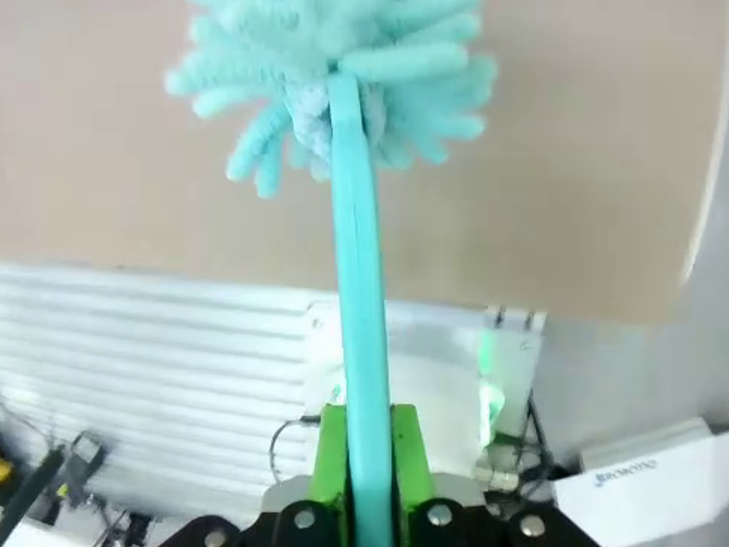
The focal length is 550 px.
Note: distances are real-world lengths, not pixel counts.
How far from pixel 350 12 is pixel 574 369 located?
4.630 feet

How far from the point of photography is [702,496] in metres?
1.374

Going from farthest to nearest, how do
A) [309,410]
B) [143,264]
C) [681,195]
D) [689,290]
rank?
[689,290]
[309,410]
[143,264]
[681,195]

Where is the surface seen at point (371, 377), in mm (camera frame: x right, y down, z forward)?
(1, 22, 111)

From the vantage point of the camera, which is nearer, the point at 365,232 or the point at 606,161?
the point at 365,232

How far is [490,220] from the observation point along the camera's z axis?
0.340 m

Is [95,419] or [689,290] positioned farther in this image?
[689,290]

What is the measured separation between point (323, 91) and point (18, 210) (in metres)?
0.366

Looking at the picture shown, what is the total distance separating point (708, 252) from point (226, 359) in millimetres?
1185

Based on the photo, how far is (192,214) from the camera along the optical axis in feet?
1.199

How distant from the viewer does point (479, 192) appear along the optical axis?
1.090 ft

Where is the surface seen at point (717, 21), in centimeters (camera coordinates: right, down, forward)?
(21.6, -15.8, 25.9)

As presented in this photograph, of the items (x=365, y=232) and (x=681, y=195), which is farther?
(x=681, y=195)

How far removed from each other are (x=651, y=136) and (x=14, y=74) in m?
0.445

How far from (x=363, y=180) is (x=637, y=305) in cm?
30.2

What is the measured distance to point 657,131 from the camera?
0.297 meters

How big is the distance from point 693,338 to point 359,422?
4.849 feet

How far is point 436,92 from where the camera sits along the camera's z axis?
148mm

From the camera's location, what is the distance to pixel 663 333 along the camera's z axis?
1.289 m

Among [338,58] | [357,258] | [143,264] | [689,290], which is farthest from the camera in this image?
[689,290]

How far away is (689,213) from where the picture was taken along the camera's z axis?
1.035 ft

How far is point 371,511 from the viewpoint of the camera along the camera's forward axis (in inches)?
4.36

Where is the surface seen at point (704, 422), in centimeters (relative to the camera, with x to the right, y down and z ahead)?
(103.0, 43.2, 137.1)
